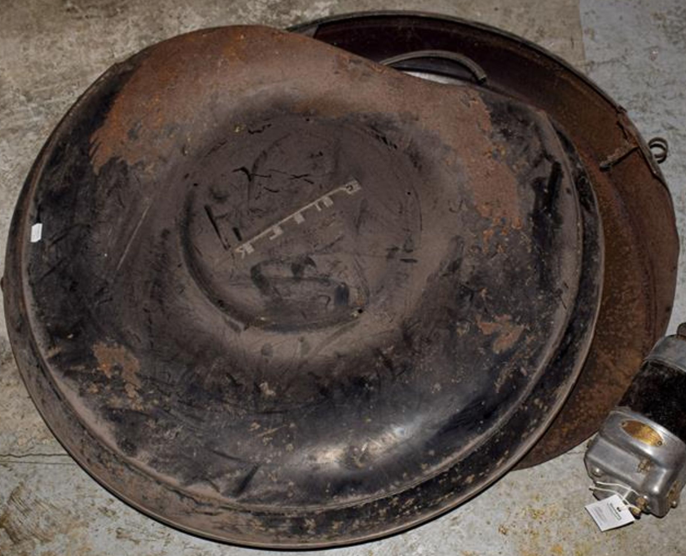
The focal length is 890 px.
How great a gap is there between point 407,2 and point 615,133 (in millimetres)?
673

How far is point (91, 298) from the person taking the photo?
1611 millimetres

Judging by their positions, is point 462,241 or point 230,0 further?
point 230,0

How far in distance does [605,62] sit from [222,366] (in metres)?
1.27

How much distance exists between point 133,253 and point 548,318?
0.76 metres

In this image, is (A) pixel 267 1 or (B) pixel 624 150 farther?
(A) pixel 267 1

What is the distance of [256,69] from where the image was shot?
1.73 metres

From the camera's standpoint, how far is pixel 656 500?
1.70 metres

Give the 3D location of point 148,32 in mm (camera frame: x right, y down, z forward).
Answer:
(-504, -635, 2313)

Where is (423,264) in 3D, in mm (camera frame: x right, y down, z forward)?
(146, -24, 1625)

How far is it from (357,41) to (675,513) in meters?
1.27

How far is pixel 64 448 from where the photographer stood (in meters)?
1.75

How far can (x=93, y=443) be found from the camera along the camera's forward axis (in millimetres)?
1588

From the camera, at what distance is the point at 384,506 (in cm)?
154

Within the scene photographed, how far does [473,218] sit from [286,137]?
1.28 ft

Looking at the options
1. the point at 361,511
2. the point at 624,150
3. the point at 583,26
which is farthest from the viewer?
the point at 583,26

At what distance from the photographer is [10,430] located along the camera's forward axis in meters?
2.06

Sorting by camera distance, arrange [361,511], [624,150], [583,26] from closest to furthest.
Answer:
[361,511] → [624,150] → [583,26]

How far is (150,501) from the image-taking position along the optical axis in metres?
1.57

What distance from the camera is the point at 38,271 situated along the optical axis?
5.37 ft

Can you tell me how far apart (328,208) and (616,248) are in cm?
74

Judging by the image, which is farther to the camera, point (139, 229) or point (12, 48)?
point (12, 48)

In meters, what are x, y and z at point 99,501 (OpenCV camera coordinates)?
(-0.54, 0.50, 1.99)
